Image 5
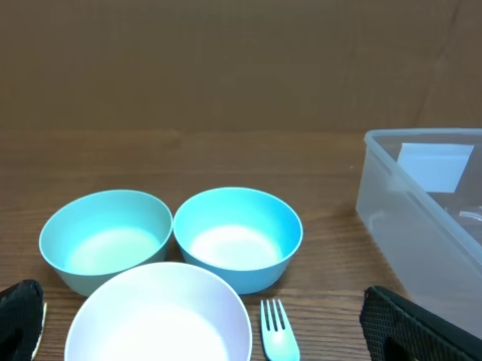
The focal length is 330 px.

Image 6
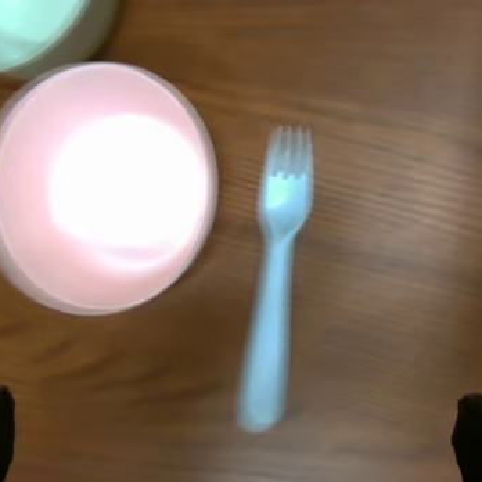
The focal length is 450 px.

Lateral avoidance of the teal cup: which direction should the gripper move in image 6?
Right
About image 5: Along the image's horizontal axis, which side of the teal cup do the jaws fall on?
Right
